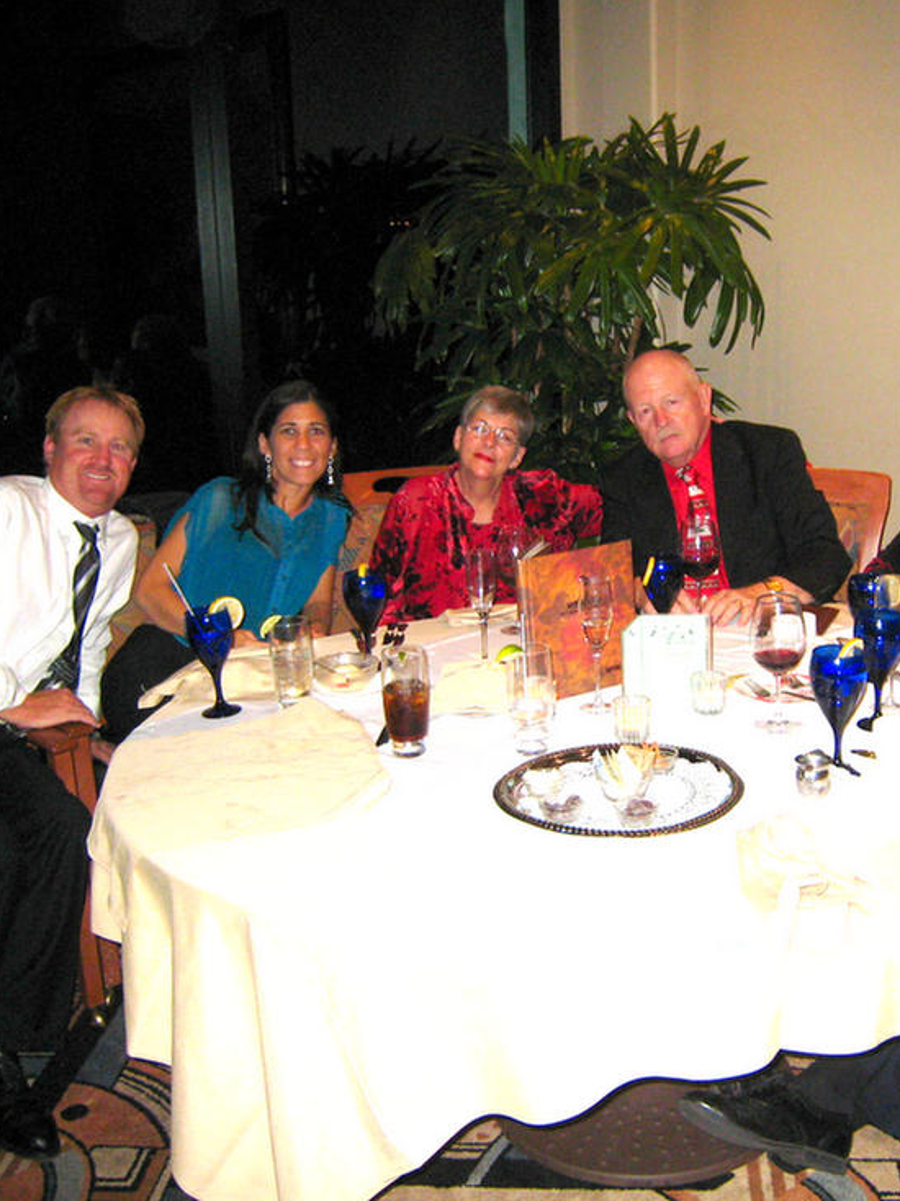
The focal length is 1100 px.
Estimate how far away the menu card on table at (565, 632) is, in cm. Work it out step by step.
Opposite edges: (578, 548), (578, 695)
True size ≈ 23.7 cm
Size in the image = 695 - 548 = 147 px
Depth = focal length * true size / size in the image = 1100 * 23.7 / 147 = 177.3 cm
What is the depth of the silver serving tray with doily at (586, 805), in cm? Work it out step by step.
Opposite edges: (493, 786), (744, 793)
True size ≈ 32.5 cm
Size in the image = sqrt((744 - 493)^2 + (793 - 786)^2) = 251 px
Depth = focal length * true size / size in the image = 1100 * 32.5 / 251 = 142.4 cm
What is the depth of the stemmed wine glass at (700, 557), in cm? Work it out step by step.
Opposite edges: (702, 515), (699, 612)
True size ≈ 19.7 cm
Size in the image = sqrt((702 - 699)^2 + (612 - 515)^2) = 97 px
Depth = focal length * true size / size in the image = 1100 * 19.7 / 97 = 223.4 cm
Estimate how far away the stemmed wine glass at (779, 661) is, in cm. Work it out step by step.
Opposite edges: (779, 592), (779, 732)
True size ≈ 21.0 cm
Size in the image = 732 - 592 = 140 px
Depth = focal length * true size / size in the image = 1100 * 21.0 / 140 = 165.0 cm
